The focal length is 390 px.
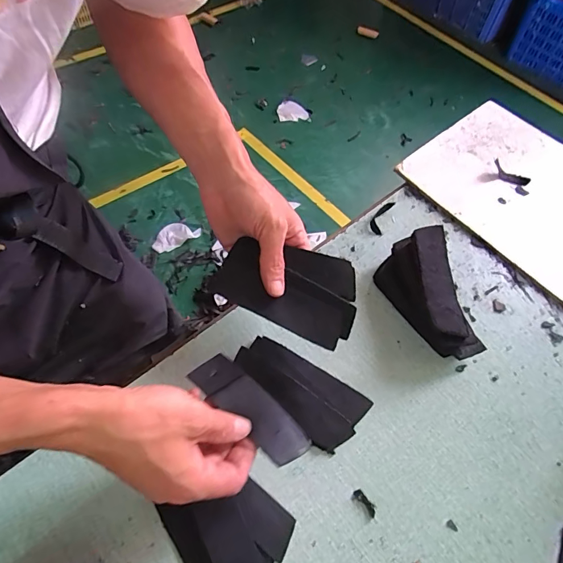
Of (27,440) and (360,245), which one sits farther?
(360,245)

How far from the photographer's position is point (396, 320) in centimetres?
42.6

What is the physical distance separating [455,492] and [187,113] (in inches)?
16.42

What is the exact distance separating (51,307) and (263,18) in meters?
2.02

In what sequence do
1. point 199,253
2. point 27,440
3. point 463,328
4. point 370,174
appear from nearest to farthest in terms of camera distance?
point 27,440 → point 463,328 → point 199,253 → point 370,174

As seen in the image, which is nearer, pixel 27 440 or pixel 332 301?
pixel 27 440

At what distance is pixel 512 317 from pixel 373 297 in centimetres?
15.3

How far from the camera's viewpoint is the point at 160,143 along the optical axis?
1510 millimetres

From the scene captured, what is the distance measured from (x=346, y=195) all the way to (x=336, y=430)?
1.22 meters

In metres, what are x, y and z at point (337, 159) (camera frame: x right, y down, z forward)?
(0.223, -0.485, 1.557)

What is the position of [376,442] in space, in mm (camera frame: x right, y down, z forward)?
(89, 151, 367)

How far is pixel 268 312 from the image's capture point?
35.1 centimetres

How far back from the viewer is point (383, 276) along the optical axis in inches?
16.91

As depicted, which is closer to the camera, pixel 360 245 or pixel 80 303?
pixel 80 303

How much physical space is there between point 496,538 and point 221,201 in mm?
378

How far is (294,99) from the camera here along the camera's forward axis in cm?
168.5

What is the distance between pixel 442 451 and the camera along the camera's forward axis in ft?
1.20

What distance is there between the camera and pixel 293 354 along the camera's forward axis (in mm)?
401

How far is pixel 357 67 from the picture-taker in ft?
5.94

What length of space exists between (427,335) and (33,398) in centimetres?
34.5

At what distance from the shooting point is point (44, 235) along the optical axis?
1.142ft

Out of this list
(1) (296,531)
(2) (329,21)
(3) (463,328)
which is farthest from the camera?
(2) (329,21)

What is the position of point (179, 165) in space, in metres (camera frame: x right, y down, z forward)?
(-0.380, -0.431, 1.458)
